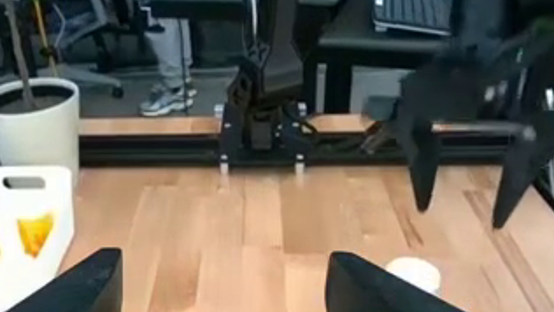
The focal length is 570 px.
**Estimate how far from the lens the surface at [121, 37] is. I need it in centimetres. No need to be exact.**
345 centimetres

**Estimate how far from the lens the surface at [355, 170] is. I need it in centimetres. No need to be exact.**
83 centimetres

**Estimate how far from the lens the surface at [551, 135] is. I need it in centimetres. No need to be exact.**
45 centimetres

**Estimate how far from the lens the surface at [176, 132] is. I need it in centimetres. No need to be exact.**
92 centimetres

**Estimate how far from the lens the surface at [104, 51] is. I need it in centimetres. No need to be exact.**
340 centimetres

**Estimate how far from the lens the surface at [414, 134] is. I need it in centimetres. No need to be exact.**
51 centimetres

